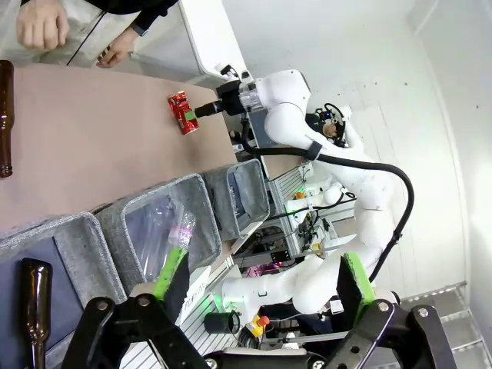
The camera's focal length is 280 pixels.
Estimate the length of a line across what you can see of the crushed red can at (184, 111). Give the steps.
Physical span: about 5.6 cm
Edges: (175, 116), (192, 109)
Apparent span = sqrt((192 - 175)^2 + (116 - 109)^2) = 18 px
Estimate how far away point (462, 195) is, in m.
2.926
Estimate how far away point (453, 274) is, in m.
3.199
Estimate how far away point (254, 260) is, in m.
2.189
